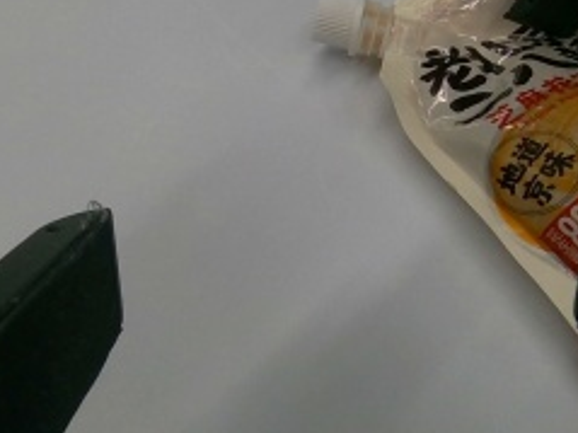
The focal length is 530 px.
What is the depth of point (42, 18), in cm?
24.7
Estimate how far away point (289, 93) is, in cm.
19.2
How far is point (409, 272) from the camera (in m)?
0.149
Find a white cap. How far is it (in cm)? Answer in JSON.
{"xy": [342, 10], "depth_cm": 18.4}
